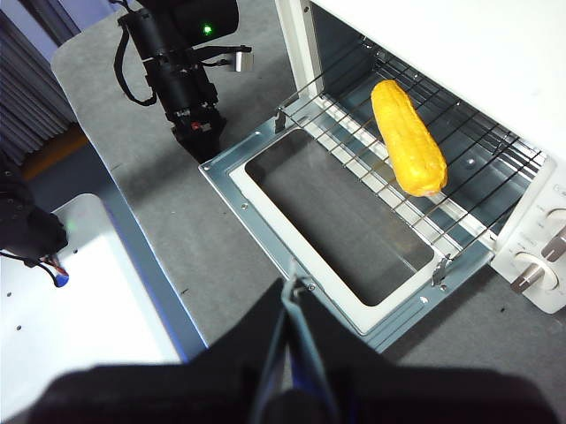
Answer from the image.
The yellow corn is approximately 3.8 cm in width.
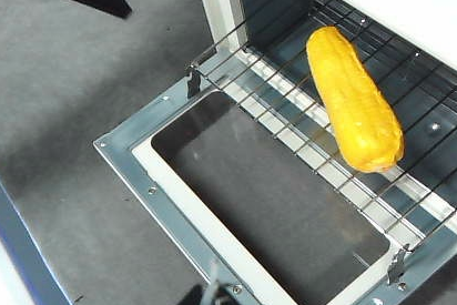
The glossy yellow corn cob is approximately 3.7 cm in width.
